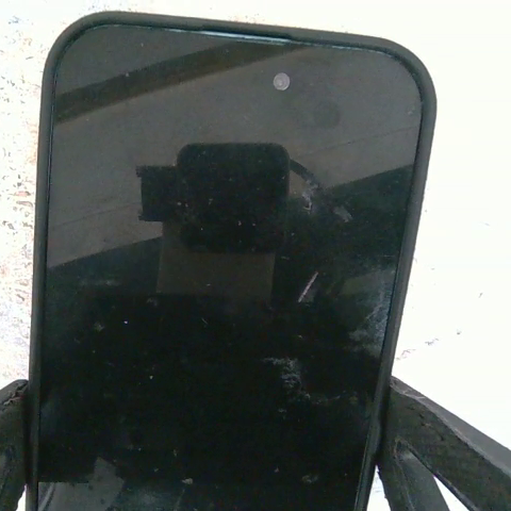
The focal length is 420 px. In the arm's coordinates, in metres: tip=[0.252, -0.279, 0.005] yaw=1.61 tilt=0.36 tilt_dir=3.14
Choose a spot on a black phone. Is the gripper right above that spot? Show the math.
Black phone: at (231, 266)
Going straight down, the gripper lands at: (203, 401)
Error right in the image: about 0.006 m
Error up in the image: about 0.032 m
Image right, in the arm's axes = (cos(yaw), sin(yaw)) = (cos(1.61), sin(1.61)) = (-0.039, 0.999)
Image up, in the arm's axes = (-sin(yaw), cos(yaw)) = (-0.999, -0.039)
Move = error right * image right + error up * image up = 0.006 * (-0.039, 0.999) + 0.032 * (-0.999, -0.039) = (-0.032, 0.005) m
Goal = tip + move = (0.252, -0.279) + (-0.032, 0.005) = (0.220, -0.274) m
Distance to move = sqrt((-0.032)^2 + 0.005^2) = 0.032 m
Lined up (within 0.02 m)? 0.032 >= 0.02, so no
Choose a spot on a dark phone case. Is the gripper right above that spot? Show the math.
Dark phone case: at (40, 213)
Going straight down, the gripper lands at: (203, 401)
Error right in the image: about -0.032 m
Error up in the image: about 0.043 m
Image right, in the arm's axes = (cos(yaw), sin(yaw)) = (cos(1.61), sin(1.61)) = (-0.039, 0.999)
Image up, in the arm's axes = (-sin(yaw), cos(yaw)) = (-0.999, -0.039)
Move = error right * image right + error up * image up = -0.032 * (-0.039, 0.999) + 0.043 * (-0.999, -0.039) = (-0.042, -0.034) m
Goal = tip + move = (0.252, -0.279) + (-0.042, -0.034) = (0.210, -0.313) m
Distance to move = sqrt((-0.042)^2 + (-0.034)^2) = 0.054 m
Lined up (within 0.02 m)? 0.054 >= 0.02, so no
